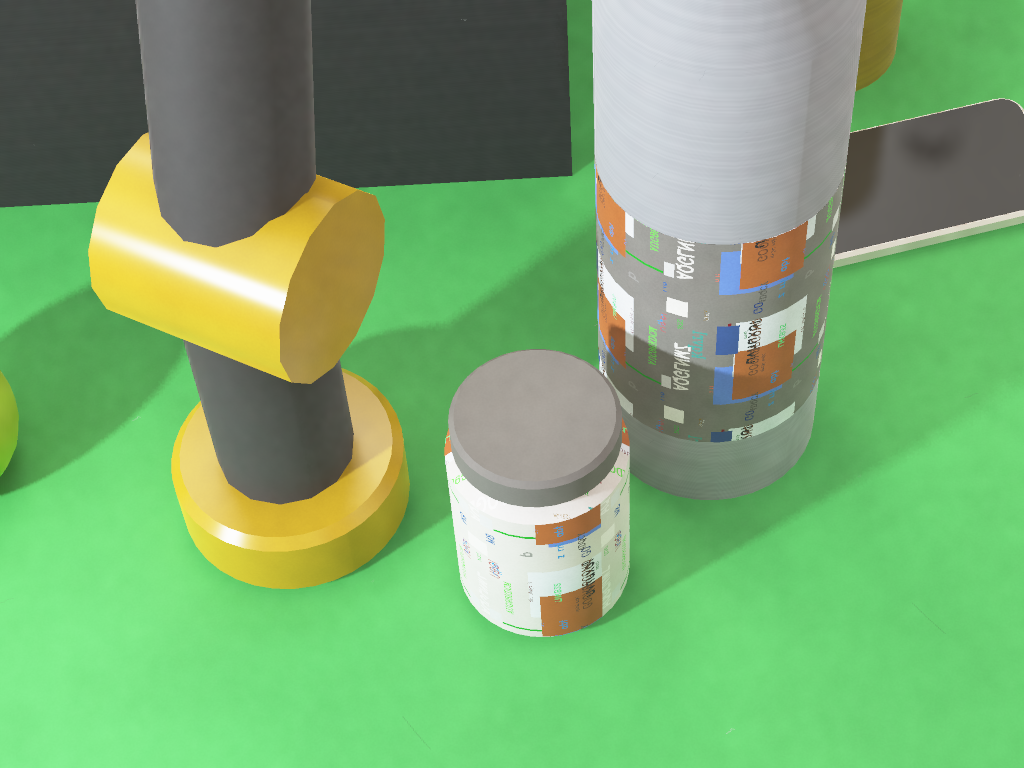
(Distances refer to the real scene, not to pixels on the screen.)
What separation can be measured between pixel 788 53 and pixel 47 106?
381 millimetres

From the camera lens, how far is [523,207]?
0.891 meters

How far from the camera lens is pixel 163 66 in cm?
60.6

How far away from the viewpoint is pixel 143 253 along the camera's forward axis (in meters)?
0.657

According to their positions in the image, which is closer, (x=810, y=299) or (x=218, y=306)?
(x=218, y=306)

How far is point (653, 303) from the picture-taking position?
70.5 cm

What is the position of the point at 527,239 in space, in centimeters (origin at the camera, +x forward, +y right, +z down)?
(88.0, 0.7, -6.4)

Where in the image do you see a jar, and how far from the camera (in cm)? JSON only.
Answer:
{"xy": [539, 491], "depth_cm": 67.7}

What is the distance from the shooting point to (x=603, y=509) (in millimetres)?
698

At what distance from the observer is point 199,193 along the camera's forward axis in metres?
0.633

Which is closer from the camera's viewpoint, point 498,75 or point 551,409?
point 551,409

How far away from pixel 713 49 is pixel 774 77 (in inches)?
0.84

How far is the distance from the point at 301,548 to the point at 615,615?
12.3cm

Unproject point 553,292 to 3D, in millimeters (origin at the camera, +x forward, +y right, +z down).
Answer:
(861, 18, -40)

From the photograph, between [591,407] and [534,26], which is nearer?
[591,407]

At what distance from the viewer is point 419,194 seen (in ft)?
2.950

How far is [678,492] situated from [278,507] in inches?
6.28

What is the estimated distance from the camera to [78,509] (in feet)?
2.635
